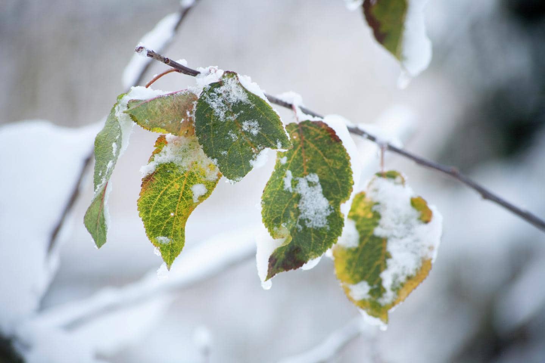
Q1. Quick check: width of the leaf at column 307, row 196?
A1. Probably around 28 mm.

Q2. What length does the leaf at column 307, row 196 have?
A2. It measures roughly 53 mm.

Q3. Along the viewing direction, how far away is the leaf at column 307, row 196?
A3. The camera is 140 mm from the leaf at column 307, row 196.

